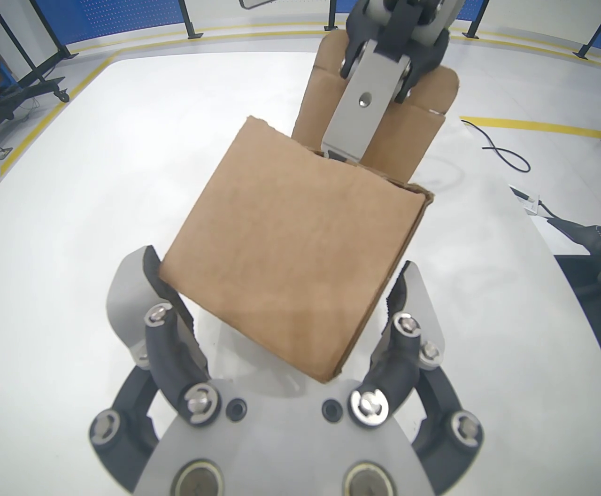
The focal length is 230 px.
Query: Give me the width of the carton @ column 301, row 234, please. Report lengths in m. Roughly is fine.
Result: about 0.09 m
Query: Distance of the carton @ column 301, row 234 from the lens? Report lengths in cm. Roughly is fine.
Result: about 10 cm
